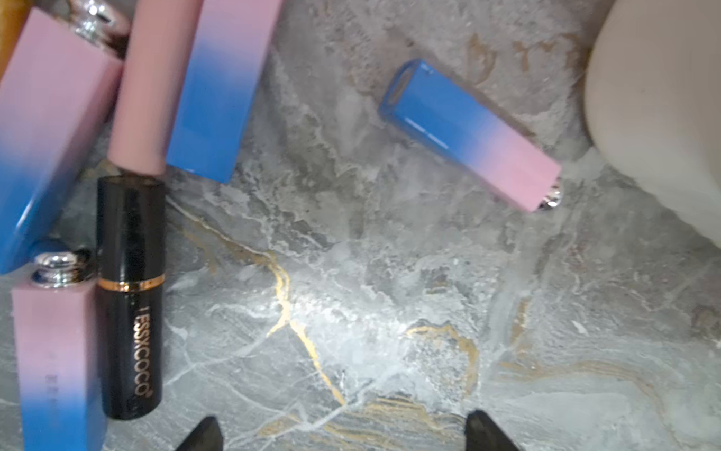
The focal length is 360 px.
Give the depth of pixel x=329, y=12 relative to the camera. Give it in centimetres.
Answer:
about 12.0 centimetres
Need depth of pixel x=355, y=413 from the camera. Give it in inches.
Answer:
about 6.5 inches
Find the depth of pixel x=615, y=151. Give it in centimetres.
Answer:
about 14.5 centimetres
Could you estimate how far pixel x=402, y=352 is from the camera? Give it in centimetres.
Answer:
about 16.4 centimetres
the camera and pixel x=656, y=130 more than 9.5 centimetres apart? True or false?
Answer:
true
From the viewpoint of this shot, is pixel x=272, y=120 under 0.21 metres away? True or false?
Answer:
true
